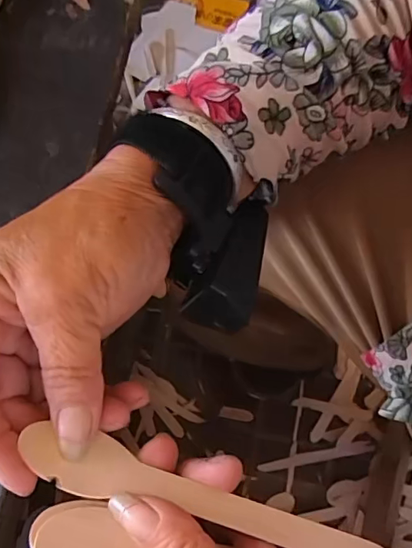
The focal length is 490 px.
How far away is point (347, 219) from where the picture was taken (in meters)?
0.33

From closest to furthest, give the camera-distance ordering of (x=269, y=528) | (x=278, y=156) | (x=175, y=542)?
(x=175, y=542), (x=269, y=528), (x=278, y=156)

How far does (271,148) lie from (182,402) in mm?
503

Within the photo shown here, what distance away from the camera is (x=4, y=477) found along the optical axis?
0.17m

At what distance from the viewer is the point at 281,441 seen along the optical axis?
0.66 metres

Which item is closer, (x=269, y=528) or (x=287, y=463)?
(x=269, y=528)

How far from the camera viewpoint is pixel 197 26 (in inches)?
39.54

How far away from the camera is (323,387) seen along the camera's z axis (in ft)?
2.24

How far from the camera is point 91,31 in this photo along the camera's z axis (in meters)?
0.38

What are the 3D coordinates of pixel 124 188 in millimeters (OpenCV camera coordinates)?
(-33, -33, 196)

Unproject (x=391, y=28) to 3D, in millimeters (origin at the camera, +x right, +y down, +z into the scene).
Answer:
(87, -115, 255)

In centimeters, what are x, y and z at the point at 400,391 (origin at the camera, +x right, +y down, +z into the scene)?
(13.2, 8.2, 34.0)

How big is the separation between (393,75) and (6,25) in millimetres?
289

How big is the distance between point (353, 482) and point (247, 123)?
1.813ft

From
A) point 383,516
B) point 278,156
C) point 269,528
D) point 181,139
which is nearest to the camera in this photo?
point 269,528

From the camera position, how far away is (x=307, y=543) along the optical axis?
0.19 m

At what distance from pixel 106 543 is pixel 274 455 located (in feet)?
1.71

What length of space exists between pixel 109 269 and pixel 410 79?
18.8 cm

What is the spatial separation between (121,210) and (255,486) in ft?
1.80

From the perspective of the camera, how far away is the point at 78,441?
0.18 m

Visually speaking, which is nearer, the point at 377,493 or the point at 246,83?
the point at 246,83

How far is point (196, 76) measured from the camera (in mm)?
228

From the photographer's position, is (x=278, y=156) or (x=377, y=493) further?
(x=377, y=493)
